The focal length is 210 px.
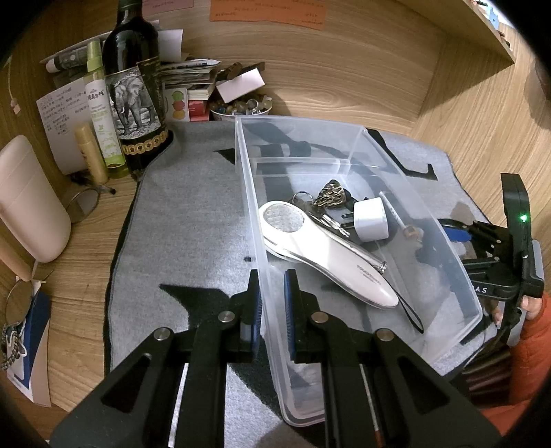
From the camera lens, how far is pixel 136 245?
181 millimetres

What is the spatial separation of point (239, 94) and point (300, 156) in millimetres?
152

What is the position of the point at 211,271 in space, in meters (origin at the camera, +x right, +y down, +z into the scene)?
(-0.057, 0.042, 0.177)

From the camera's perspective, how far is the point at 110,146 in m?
0.21

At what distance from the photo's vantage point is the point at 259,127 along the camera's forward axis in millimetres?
220

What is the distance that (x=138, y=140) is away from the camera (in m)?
0.20

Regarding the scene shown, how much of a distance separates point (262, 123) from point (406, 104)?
44.3 centimetres

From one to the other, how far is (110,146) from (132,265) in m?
0.18

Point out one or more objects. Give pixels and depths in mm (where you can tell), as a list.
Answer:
- white plug adapter [370, 221]: 188 mm
- clear plastic bin [362, 145]

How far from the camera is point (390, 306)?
15.8 centimetres

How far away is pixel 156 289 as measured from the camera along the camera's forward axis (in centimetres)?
15.8

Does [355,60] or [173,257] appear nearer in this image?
[173,257]

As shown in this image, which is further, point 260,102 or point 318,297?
point 260,102

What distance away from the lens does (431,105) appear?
36.9cm

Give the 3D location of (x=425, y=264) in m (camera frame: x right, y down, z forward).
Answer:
(0.144, 0.040, 0.162)

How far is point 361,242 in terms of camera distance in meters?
0.21

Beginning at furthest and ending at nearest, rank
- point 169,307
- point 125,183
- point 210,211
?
1. point 125,183
2. point 210,211
3. point 169,307

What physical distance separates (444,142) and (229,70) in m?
0.49
